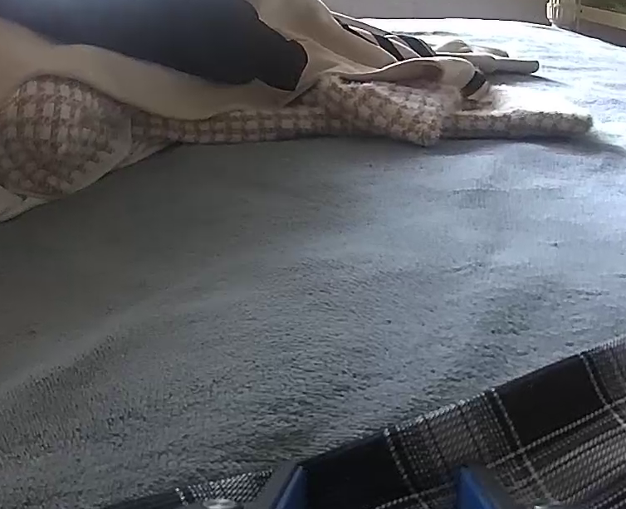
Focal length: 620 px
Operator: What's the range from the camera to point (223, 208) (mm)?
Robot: 344
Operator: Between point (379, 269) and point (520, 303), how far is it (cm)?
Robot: 6.4
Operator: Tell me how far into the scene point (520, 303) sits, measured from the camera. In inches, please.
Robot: 9.2
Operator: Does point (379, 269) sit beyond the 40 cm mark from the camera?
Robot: nope
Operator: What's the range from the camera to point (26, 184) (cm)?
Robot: 37.4
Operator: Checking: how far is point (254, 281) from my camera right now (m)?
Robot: 0.265
